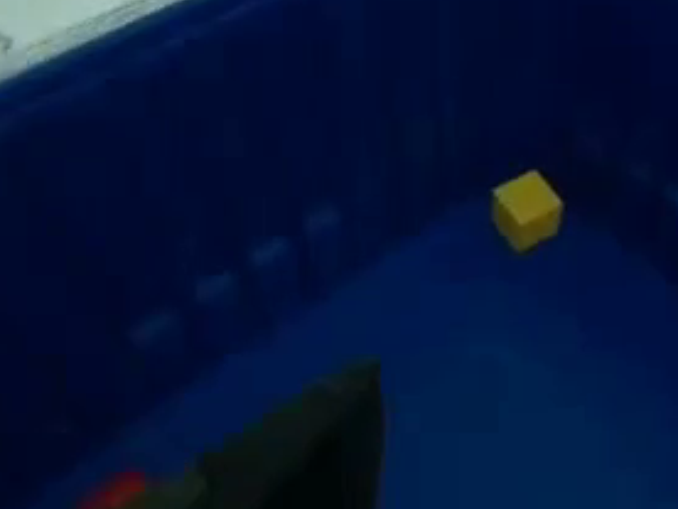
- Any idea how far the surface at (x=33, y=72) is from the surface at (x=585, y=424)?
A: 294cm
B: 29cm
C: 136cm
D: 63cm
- B: 29cm
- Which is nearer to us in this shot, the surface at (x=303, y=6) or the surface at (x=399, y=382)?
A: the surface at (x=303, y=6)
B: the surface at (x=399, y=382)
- A: the surface at (x=303, y=6)
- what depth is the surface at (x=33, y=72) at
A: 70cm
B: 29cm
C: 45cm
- B: 29cm
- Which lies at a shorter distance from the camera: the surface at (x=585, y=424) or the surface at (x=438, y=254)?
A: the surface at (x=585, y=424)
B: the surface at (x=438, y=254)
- A: the surface at (x=585, y=424)
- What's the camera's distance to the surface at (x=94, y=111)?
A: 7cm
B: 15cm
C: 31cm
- C: 31cm
